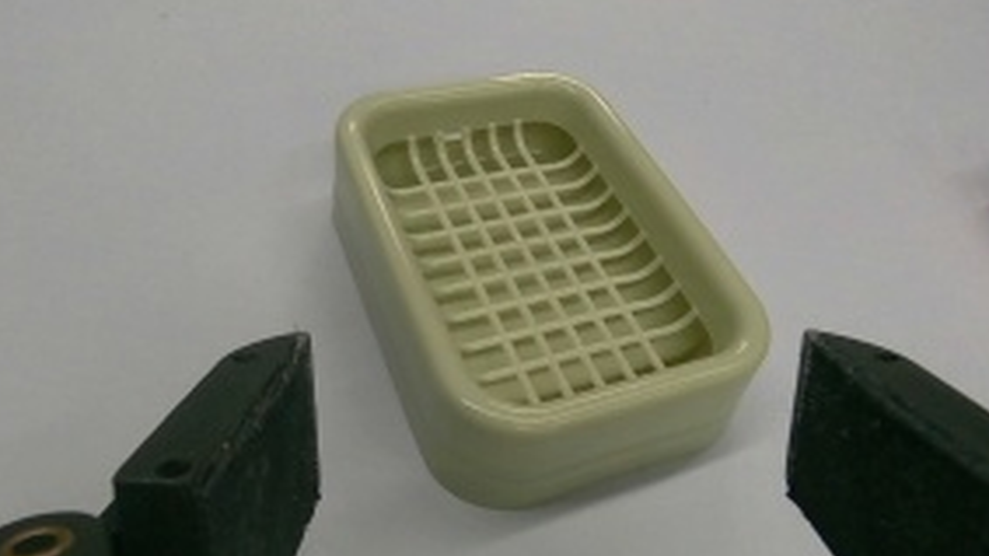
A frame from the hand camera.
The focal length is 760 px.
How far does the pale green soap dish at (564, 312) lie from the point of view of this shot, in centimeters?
20.5
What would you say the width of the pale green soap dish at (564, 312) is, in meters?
0.090
